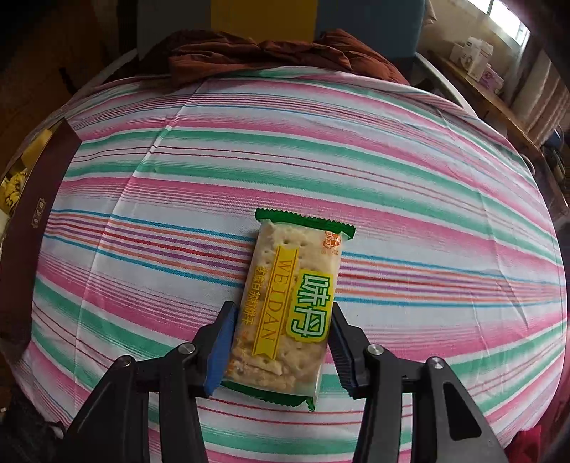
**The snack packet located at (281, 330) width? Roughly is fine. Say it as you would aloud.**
four centimetres

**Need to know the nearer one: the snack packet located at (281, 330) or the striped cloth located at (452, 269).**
the snack packet

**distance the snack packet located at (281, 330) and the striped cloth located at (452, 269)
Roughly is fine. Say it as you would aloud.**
fourteen centimetres

